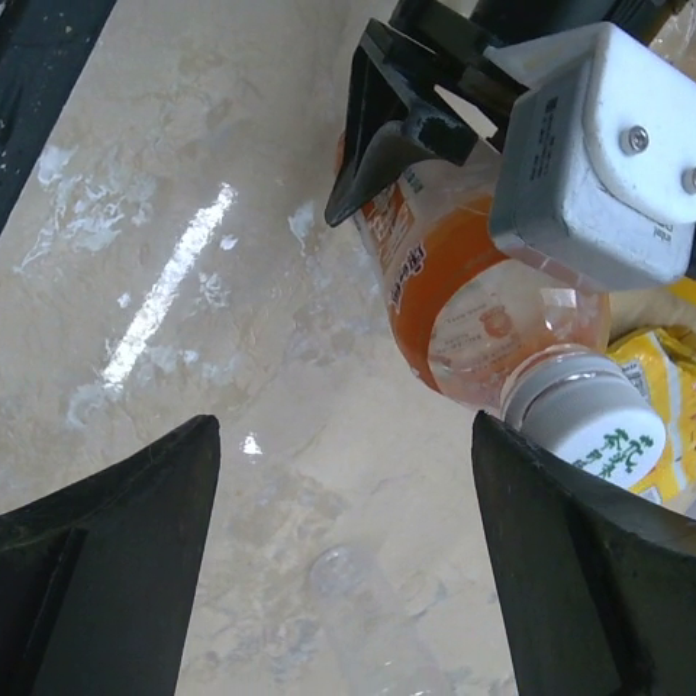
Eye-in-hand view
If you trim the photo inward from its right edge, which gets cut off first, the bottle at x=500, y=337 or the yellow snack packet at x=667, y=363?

The yellow snack packet.

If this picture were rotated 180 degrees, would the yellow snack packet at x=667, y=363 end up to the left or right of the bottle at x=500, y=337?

Left.

